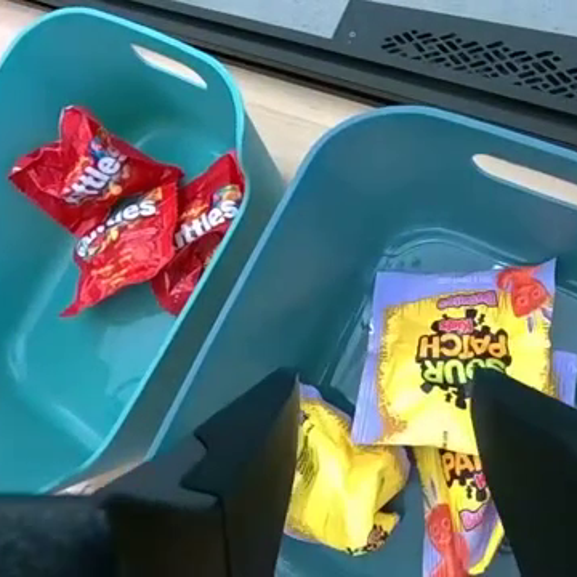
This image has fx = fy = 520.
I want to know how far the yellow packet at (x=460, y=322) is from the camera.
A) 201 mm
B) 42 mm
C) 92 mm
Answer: A) 201 mm
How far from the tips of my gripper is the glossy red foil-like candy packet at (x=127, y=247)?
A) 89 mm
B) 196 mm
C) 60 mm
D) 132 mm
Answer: B) 196 mm
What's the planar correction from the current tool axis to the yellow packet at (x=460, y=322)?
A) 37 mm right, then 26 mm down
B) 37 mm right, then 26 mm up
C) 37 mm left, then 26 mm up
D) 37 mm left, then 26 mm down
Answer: A) 37 mm right, then 26 mm down
